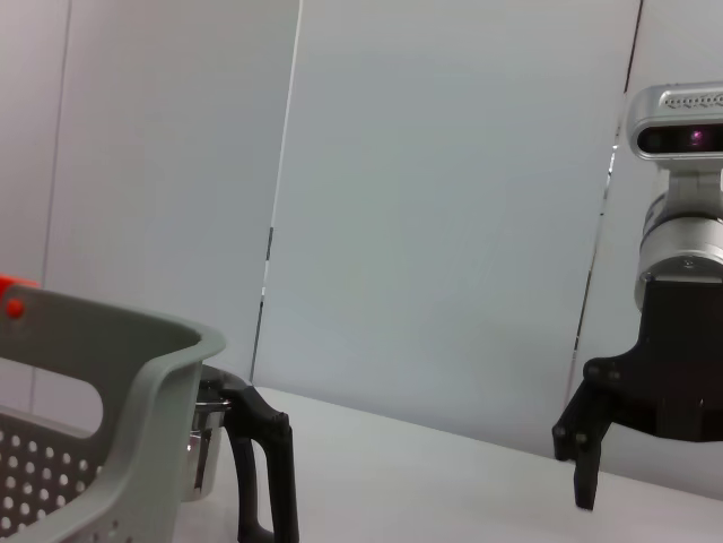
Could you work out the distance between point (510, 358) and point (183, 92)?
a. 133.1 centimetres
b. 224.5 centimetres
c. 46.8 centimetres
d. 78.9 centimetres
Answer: c
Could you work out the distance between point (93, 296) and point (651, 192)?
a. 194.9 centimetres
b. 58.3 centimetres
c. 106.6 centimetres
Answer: b
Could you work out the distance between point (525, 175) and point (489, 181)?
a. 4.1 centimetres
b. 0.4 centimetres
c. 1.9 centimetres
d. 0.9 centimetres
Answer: a
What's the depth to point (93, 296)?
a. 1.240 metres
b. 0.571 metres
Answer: b
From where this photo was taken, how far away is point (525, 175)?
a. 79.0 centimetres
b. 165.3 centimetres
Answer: a
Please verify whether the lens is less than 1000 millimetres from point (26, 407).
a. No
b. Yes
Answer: b
